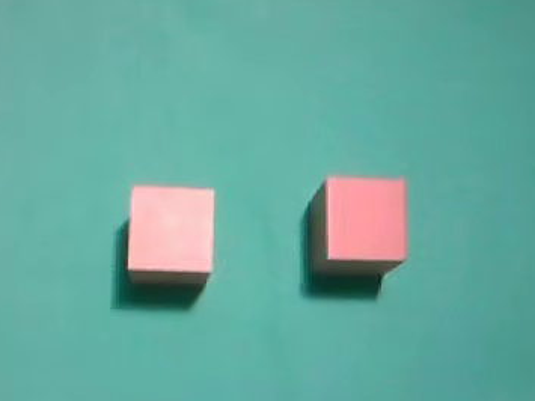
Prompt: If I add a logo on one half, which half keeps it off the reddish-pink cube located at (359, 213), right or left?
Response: left

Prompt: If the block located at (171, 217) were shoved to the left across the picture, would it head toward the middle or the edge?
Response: the edge

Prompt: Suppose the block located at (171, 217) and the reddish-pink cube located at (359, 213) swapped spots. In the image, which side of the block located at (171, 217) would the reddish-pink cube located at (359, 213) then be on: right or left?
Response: left

